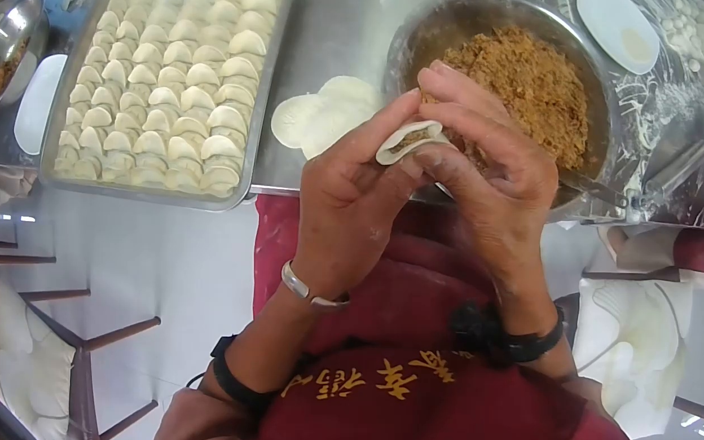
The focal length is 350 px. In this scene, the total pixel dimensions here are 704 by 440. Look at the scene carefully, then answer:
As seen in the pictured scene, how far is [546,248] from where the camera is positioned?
1.126m

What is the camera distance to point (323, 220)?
0.206 meters

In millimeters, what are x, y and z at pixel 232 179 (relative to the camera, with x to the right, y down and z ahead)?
(-139, -45, 386)

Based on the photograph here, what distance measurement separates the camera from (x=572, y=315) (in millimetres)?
573

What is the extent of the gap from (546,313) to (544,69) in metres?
0.261

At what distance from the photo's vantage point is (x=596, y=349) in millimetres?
478

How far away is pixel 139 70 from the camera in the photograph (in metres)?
0.386

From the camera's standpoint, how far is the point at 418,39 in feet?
1.139

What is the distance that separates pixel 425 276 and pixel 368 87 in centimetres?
23.5

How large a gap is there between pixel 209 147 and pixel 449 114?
0.296m

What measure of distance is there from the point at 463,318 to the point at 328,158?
18.9 cm

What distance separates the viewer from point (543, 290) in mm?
236

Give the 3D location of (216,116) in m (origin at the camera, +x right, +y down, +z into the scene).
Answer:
(-0.166, -0.123, 0.387)

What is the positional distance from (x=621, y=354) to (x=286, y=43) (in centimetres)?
76.0

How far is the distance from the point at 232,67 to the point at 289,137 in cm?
12.3

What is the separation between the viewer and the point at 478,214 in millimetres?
203

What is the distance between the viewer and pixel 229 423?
9.35 inches

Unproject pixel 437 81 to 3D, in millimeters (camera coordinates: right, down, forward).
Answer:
(53, -87, 202)
